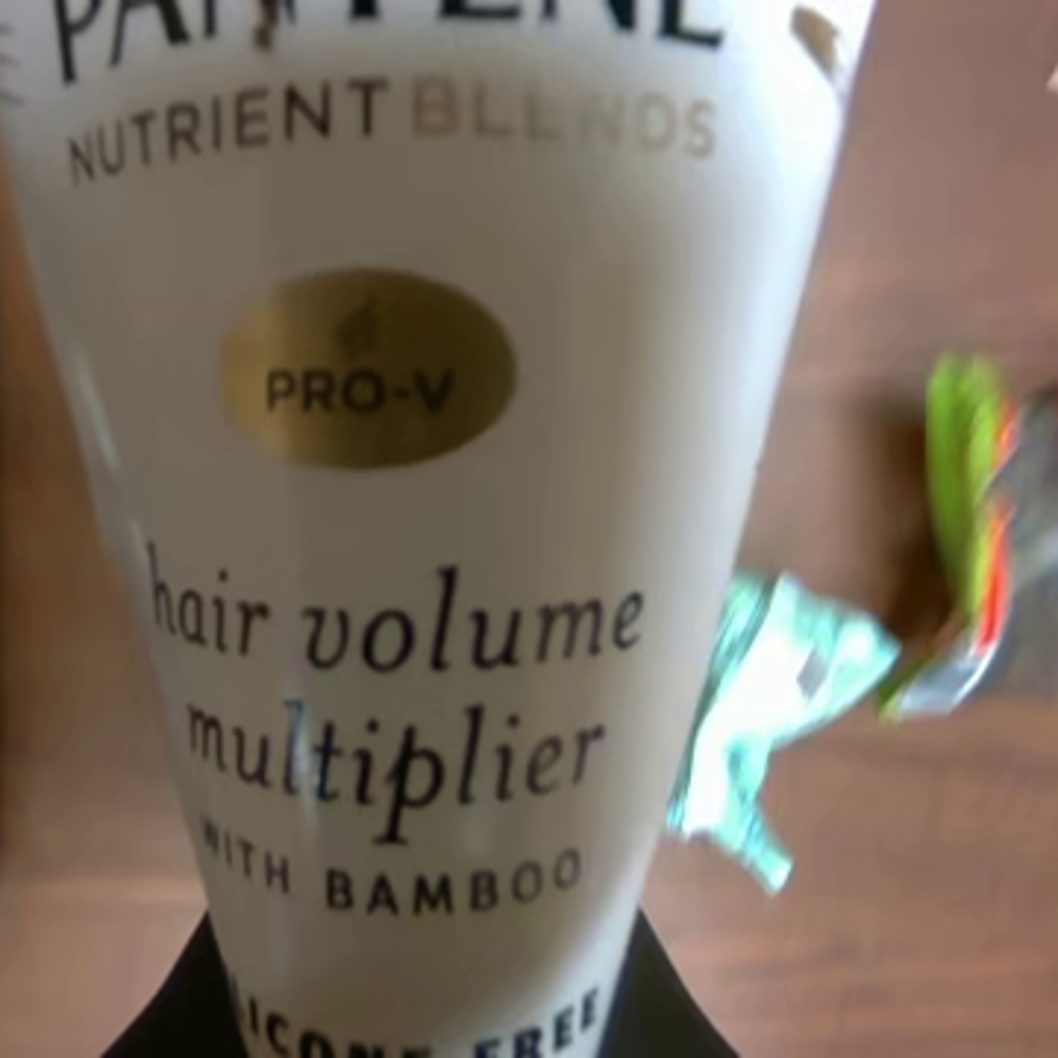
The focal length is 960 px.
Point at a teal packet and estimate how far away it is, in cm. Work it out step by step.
Position in the image: (803, 656)
Endpoints: (707, 836), (825, 600)
Apparent span = √((825 − 707)² + (836 − 600)²) = 264 px
Physical span ≈ 10.0 cm
Distance from the camera = focal length × physical span ÷ apparent span = 960 × 10.0 ÷ 264 = 36.4 cm
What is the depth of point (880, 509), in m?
0.39
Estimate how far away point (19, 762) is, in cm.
39.8
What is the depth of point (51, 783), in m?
0.40
